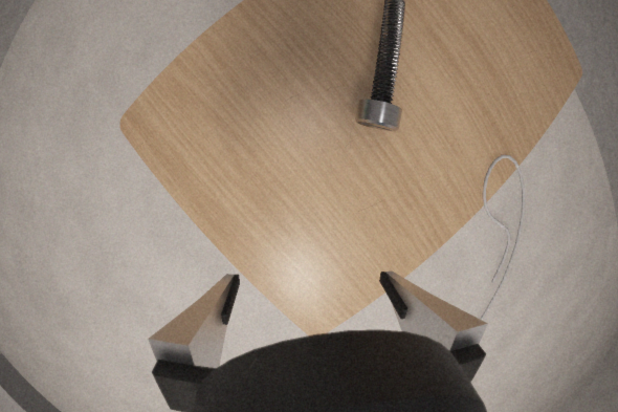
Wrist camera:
the bolt left-right relation to gripper = right
fingertip distance (pixel 272,39) (inches) = 6.4
side shift to align with pixel 157,253 (inches; count right as positive) = -4.8
